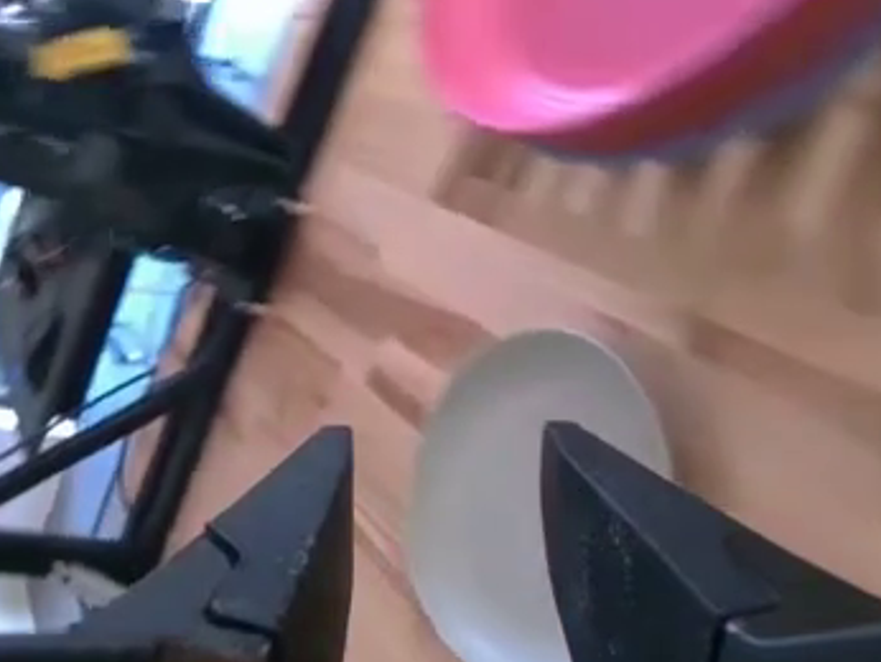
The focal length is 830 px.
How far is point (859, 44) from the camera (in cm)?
17.3
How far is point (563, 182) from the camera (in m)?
0.29
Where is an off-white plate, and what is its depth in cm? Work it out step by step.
Location: (548, 378)
Edge pixels: (451, 650), (598, 345)
Span in pixels = √((598 − 451)² + (650 − 345)²) = 339 px
Real span ≈ 19.8 cm
Depth = focal length × real span ÷ span in pixels = 830 × 19.8 ÷ 339 = 48.5 cm
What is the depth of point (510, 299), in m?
0.54
